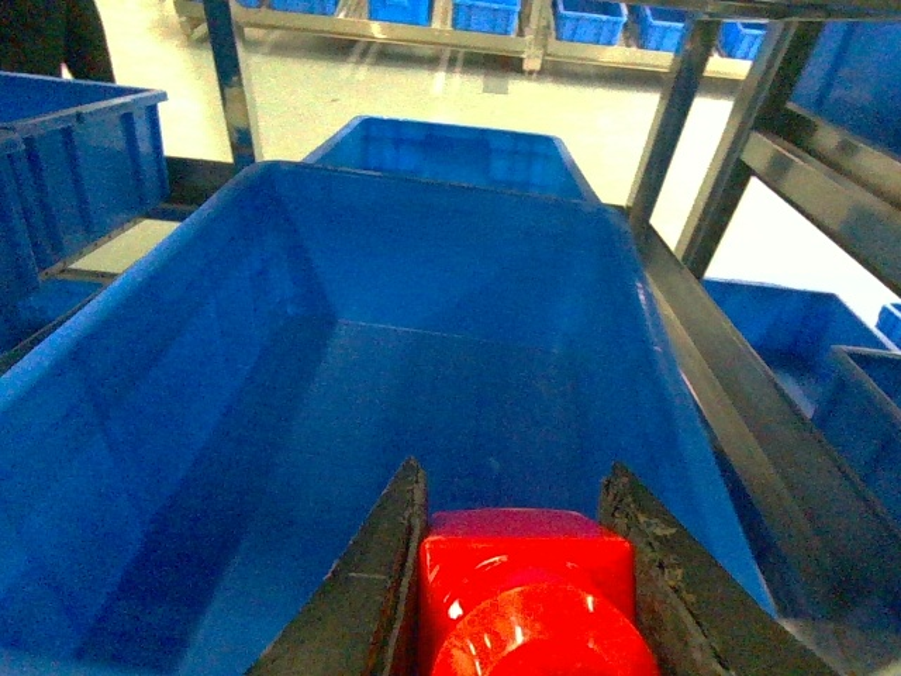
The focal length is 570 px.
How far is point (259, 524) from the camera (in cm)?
40.0
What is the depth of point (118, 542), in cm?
32.9
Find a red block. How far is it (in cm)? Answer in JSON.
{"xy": [528, 599], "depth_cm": 6.8}
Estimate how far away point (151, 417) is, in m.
0.354
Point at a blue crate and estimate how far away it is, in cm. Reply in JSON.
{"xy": [354, 424], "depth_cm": 49.2}
